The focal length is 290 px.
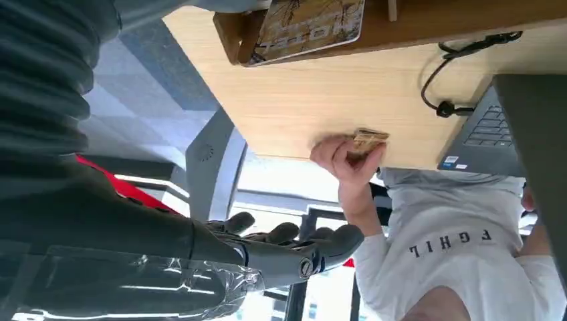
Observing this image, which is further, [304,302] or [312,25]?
[304,302]

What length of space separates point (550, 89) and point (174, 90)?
194.9 cm

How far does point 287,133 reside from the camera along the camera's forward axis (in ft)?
1.847

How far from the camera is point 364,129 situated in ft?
1.620

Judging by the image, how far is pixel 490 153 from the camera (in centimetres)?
45.6

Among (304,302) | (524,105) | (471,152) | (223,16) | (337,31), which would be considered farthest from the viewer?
(304,302)

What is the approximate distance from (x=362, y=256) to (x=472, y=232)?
27.9cm

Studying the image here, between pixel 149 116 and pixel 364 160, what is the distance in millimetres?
2222

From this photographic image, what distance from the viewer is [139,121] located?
248.8cm

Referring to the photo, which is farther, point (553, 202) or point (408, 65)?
point (408, 65)

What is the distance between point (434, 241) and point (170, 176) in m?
3.046

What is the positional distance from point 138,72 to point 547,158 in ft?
6.647

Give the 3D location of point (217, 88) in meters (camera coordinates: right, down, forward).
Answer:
(-0.105, -0.118, 0.459)

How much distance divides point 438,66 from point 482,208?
60.3cm

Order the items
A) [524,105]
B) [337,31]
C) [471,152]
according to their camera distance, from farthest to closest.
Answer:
1. [471,152]
2. [524,105]
3. [337,31]

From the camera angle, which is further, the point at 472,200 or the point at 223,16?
the point at 472,200

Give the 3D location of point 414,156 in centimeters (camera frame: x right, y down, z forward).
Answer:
(24.6, -1.2, 54.3)

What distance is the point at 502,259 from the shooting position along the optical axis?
63.3 centimetres

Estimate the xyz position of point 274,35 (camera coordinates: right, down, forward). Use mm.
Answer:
(-5, -63, 143)

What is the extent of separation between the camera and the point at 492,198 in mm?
764

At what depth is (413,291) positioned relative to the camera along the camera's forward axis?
2.251 feet

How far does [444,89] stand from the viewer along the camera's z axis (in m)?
0.365

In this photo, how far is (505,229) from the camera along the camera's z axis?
2.367 feet
